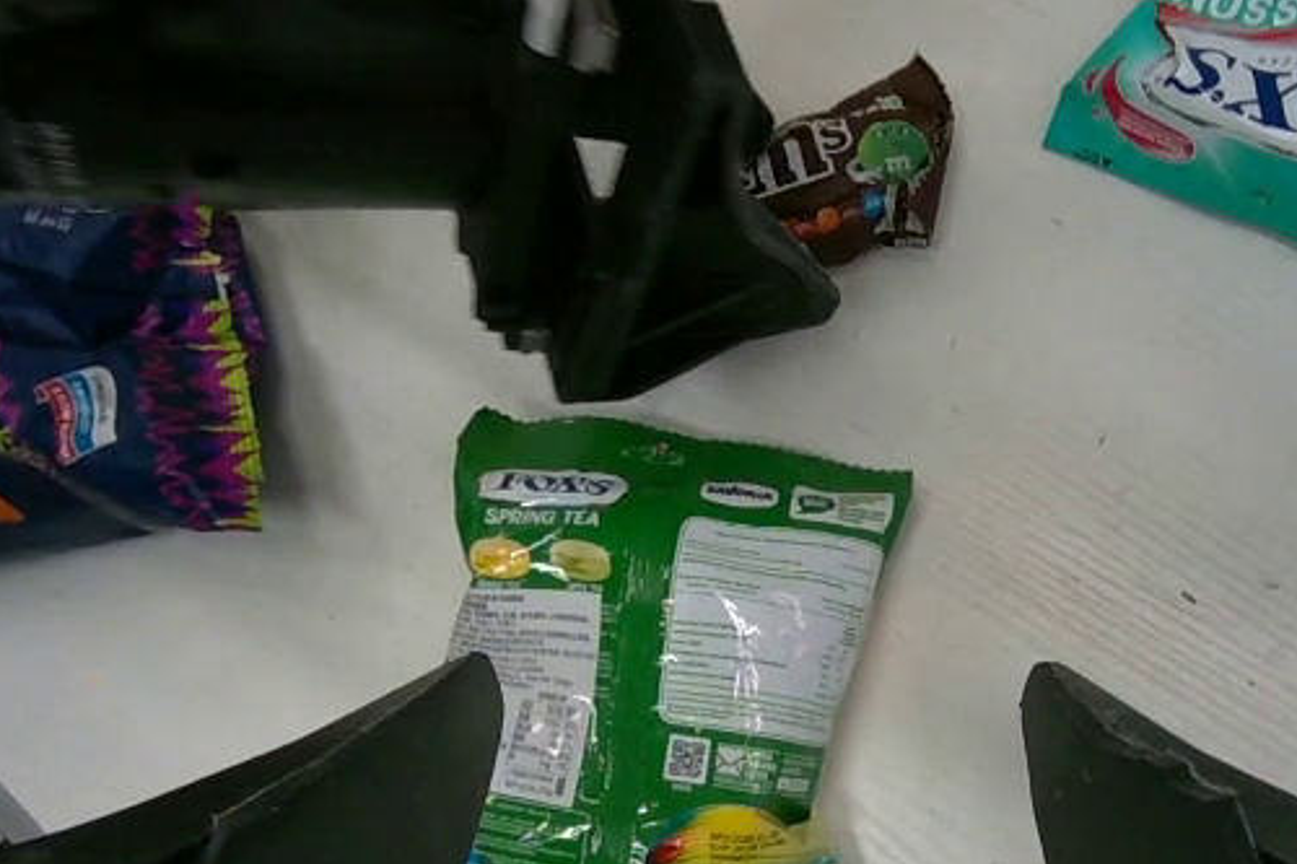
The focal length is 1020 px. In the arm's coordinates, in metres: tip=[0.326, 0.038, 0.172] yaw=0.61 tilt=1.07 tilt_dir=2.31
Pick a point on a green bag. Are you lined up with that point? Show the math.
Green bag: pixel (686, 585)
Going straight down, the gripper lands at: (905, 714)
Gap right in the image ≈ -0.053 m
Gap up in the image ≈ 0.034 m
Image right, in the arm's axes = (cos(yaw), sin(yaw)) = (cos(0.61), sin(0.61)) = (0.820, 0.573)
Image up, in the arm's axes = (-sin(yaw), cos(yaw)) = (-0.573, 0.820)
Move = gap right · image right + gap up · image up = -0.053 · (0.820, 0.573) + 0.034 · (-0.573, 0.820) = (-0.063, -0.002) m
Goal = tip + move = (0.326, 0.038) + (-0.063, -0.002) = (0.263, 0.036) m
Distance to move = √((-0.063)² + (-0.002)²) = 0.063 m
Lined up (within 0.02 m)? 0.063 ≥ 0.02, so no
